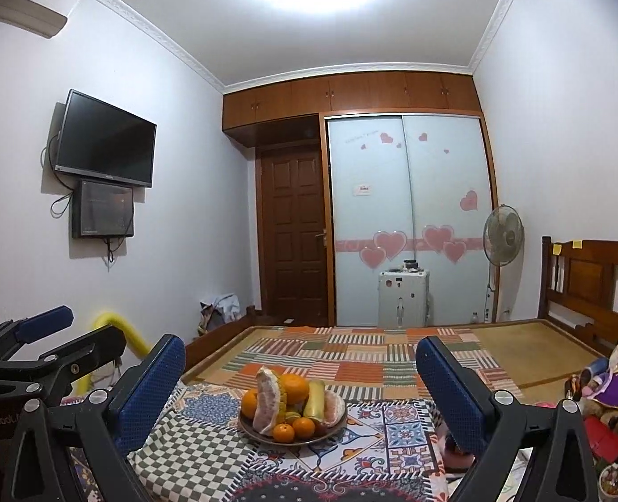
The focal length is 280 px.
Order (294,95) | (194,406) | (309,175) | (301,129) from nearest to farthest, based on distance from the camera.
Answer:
(194,406) < (294,95) < (301,129) < (309,175)

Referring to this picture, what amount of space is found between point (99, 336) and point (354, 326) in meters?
2.35

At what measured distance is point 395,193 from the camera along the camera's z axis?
87.62 inches

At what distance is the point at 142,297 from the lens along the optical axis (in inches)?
57.66

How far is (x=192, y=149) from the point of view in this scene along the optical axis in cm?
205.2

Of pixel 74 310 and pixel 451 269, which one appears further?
pixel 451 269

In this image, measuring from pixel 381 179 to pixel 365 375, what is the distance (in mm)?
1736

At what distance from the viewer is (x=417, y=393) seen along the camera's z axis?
2.549 ft

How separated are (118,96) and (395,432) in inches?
77.83

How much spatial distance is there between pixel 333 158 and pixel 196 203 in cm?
122.8

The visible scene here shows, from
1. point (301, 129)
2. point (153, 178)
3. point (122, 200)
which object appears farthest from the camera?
point (301, 129)

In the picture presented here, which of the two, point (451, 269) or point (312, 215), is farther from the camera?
point (312, 215)

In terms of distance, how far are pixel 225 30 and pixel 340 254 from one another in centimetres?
211.4

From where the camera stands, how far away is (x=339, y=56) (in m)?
2.05

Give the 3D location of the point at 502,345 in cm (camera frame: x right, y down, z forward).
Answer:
(92.3, 43.2, 101.3)

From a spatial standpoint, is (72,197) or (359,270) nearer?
(72,197)

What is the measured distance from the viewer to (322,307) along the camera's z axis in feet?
9.68

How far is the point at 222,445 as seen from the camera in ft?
1.15

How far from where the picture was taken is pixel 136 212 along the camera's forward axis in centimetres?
145.3

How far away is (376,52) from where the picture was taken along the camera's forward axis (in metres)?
1.95

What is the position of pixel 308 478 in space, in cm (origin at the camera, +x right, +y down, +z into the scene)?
(0.3, 30.6, 28.1)

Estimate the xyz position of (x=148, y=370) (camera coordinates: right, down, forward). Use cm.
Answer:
(-5.7, 4.2, 7.9)

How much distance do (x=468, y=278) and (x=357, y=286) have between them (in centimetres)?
98.8
